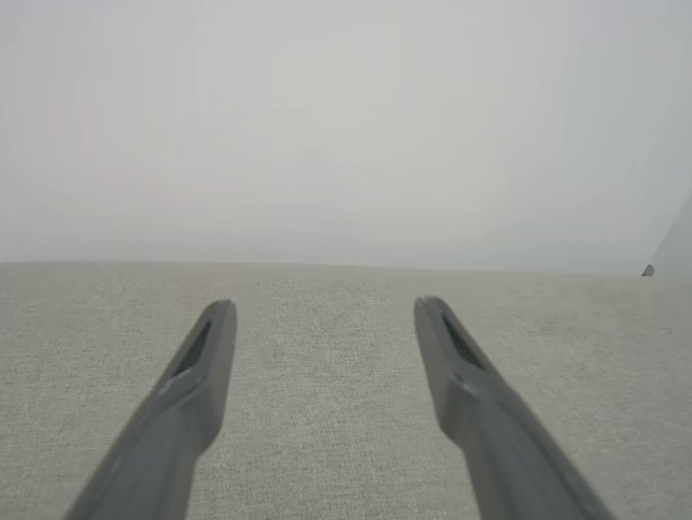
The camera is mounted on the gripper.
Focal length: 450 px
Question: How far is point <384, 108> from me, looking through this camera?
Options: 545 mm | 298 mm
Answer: 545 mm

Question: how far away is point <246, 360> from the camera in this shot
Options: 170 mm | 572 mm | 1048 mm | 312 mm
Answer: 312 mm

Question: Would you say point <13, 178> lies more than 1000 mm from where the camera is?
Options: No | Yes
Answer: No

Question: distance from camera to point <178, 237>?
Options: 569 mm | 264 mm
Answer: 569 mm

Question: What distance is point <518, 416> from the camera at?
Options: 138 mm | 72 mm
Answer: 72 mm

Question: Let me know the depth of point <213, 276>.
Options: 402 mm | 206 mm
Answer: 402 mm

